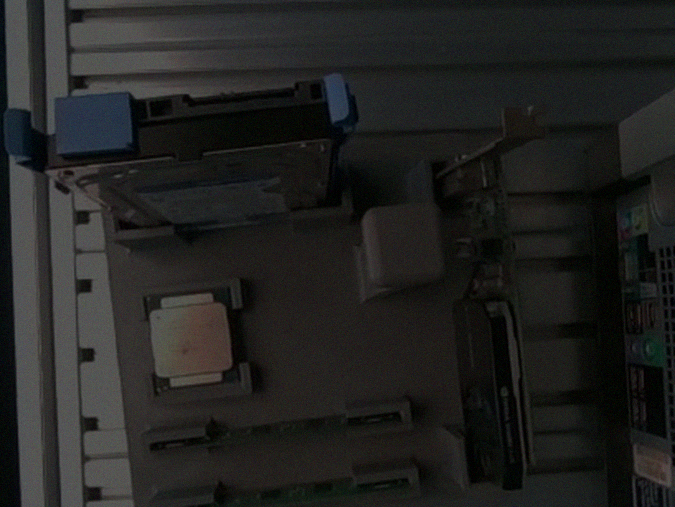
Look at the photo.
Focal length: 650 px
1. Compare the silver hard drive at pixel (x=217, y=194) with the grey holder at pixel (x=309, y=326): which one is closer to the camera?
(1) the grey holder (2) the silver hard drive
2
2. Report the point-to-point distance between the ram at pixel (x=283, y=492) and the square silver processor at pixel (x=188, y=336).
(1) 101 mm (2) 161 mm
1
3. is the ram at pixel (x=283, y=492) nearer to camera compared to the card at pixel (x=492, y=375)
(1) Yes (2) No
2
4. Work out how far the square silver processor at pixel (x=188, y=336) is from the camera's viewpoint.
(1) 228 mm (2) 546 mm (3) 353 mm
3
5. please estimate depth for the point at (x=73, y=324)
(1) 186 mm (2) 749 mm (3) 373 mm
3
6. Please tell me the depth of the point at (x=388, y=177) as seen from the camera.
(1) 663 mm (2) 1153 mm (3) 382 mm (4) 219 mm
3
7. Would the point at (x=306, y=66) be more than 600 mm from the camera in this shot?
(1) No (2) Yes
1
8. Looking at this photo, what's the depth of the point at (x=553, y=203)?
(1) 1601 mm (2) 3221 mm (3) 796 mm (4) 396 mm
4
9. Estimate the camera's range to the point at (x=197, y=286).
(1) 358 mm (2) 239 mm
1
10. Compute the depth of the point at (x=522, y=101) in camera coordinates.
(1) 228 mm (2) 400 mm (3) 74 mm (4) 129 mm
2
